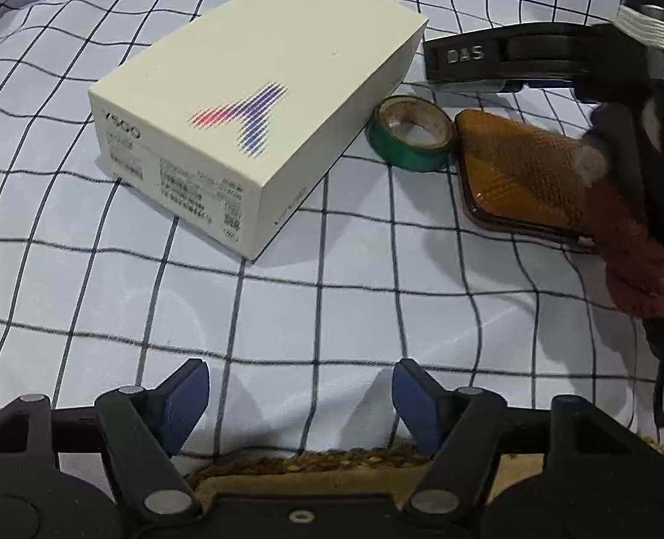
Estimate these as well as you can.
Pixel (201, 284) is at a depth of 187mm.
Looking at pixel (406, 331) and pixel (556, 258), what sits nearer the lens is pixel (406, 331).
In this image, the depth of pixel (581, 318) is roughly 203mm.
Along the camera's viewing axis, pixel (505, 380) is 189mm out.
Measured from the camera, pixel (366, 21) is 221mm away.
The distance between the lens and pixel (154, 147) is 162mm.
